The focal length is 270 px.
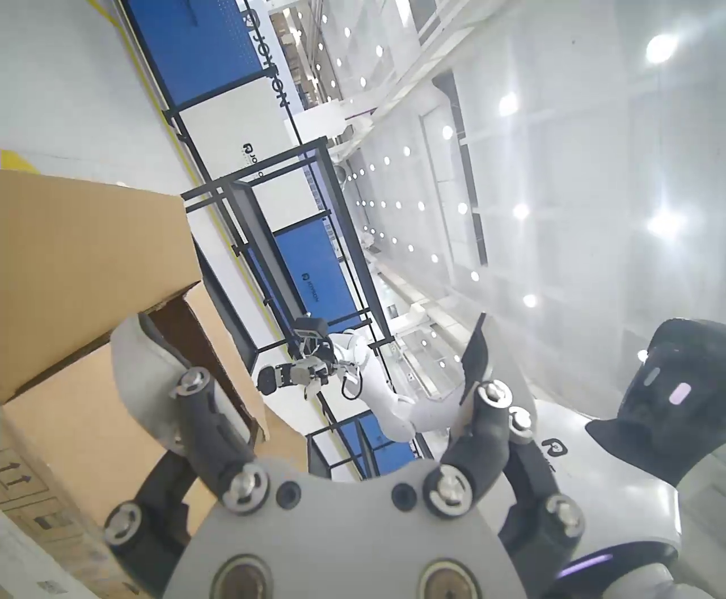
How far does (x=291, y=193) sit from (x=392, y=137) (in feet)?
16.820

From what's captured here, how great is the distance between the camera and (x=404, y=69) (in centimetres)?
480.4

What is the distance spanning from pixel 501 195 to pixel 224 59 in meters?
4.660

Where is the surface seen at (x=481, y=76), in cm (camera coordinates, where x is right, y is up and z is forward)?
(219.5, 370.0, 418.1)

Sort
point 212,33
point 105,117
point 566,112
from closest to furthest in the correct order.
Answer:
point 105,117 < point 212,33 < point 566,112

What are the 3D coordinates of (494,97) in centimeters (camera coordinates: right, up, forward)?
(237.6, 332.8, 417.0)

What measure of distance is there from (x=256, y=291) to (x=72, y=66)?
2.173 meters

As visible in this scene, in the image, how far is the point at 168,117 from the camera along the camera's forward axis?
2.422 m

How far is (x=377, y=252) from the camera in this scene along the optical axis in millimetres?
8543

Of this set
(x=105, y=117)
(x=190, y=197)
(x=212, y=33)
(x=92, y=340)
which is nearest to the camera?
(x=92, y=340)

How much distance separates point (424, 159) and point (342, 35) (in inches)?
130.56

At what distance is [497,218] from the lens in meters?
5.092

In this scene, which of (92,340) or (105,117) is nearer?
(92,340)

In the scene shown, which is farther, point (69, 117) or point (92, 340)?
point (69, 117)

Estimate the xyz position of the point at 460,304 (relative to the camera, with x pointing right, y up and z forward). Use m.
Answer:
(2.839, 0.000, 6.734)

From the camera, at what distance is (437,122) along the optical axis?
5.300 metres

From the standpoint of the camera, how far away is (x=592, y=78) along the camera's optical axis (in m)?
2.975

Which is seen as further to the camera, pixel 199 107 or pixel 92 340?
pixel 199 107

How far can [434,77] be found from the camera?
16.056 feet

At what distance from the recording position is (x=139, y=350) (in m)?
0.082

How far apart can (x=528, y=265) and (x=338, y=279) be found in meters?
3.921

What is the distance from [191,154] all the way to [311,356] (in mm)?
2949

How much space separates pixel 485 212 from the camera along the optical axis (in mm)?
5289
